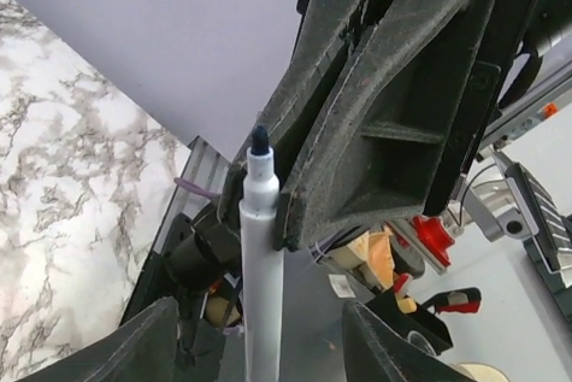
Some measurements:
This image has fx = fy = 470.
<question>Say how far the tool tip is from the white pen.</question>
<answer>0.052 m</answer>
